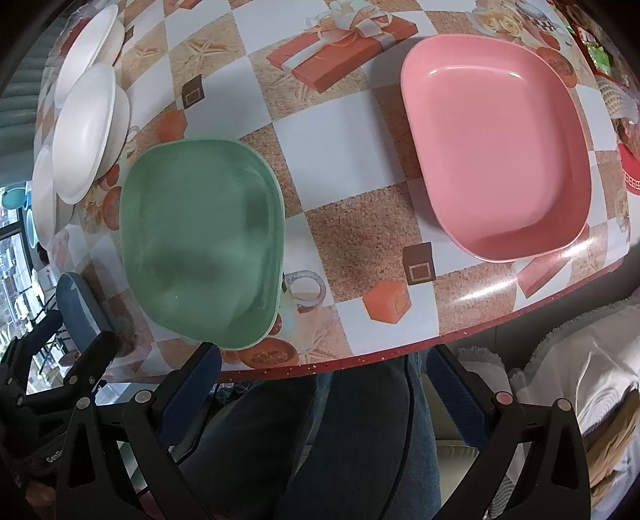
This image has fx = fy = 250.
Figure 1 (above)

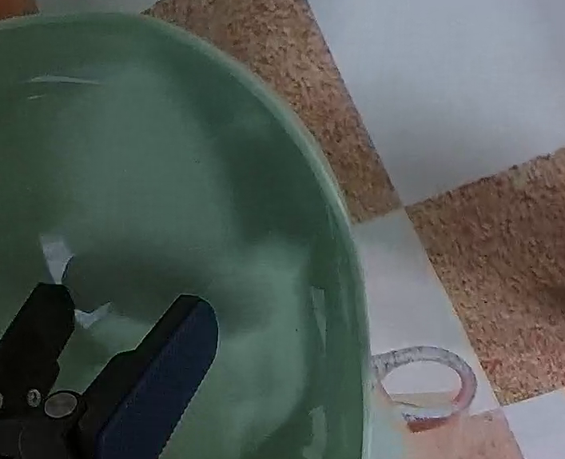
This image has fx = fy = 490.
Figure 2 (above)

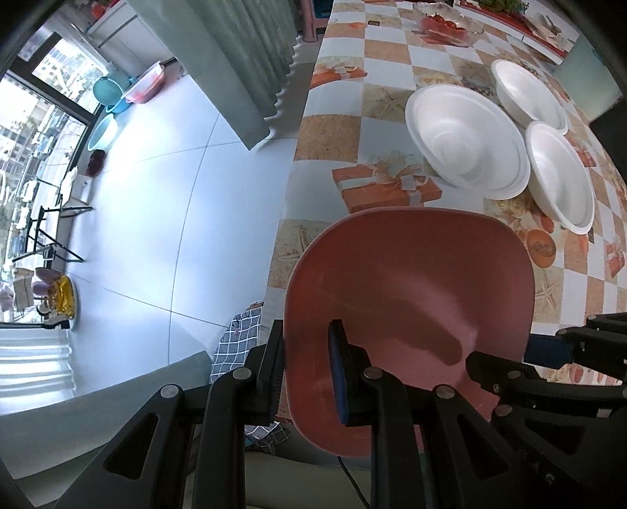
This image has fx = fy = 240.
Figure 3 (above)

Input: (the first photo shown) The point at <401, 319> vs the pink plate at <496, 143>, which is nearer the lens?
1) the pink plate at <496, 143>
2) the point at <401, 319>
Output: 1
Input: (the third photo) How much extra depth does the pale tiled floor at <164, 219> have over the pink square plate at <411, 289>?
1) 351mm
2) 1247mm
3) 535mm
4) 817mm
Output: 4
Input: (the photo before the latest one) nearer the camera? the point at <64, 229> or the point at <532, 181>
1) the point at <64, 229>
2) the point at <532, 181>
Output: 2
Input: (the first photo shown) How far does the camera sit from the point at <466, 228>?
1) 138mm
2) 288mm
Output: 1
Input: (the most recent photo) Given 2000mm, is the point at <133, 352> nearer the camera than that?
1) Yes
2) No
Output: 1
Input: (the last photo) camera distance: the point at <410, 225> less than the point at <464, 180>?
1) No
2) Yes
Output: 2
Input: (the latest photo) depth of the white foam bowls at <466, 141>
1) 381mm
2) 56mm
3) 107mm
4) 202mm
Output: 4
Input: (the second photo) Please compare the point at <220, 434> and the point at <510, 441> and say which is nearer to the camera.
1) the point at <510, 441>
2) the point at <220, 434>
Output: 1
